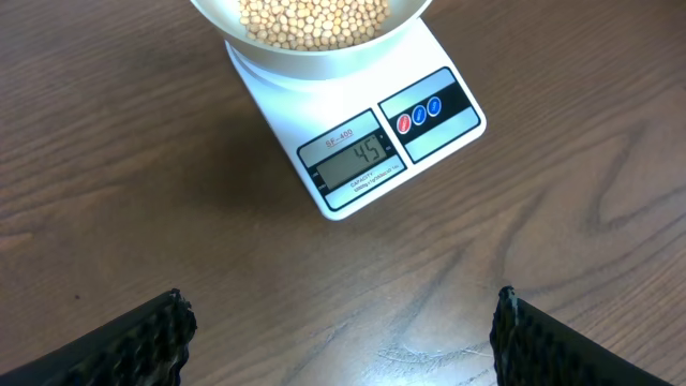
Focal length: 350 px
Compute the norm of the vector from the bowl seen at (321,64) to the spot at (75,214). Answer: 0.22 m
What's the camera depth reading for the scale seen at (445,122)? Answer: 0.28 m
How much distance separates the camera from the bowl seen at (321,64)? Answer: 0.21 m
Pick the farther one: the spot at (351,85) or the spot at (399,36). Answer: the spot at (351,85)
depth of the spot at (80,360) Answer: 0.06 m
Of the two, the spot at (75,214) and the spot at (540,95), which is closest to the camera? Answer: the spot at (75,214)
